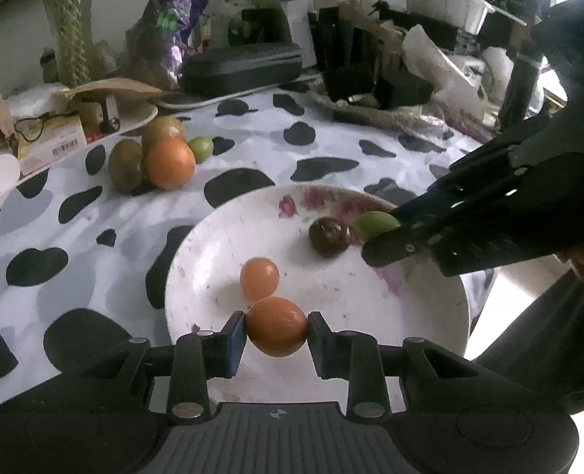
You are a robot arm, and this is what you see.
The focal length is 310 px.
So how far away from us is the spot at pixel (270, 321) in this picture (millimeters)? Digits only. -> 138
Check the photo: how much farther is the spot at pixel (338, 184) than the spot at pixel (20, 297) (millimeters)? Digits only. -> 133
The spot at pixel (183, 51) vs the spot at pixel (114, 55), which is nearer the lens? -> spot at pixel (183, 51)
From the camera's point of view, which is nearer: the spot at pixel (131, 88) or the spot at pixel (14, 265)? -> spot at pixel (14, 265)
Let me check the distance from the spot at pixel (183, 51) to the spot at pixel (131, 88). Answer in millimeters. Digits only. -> 134
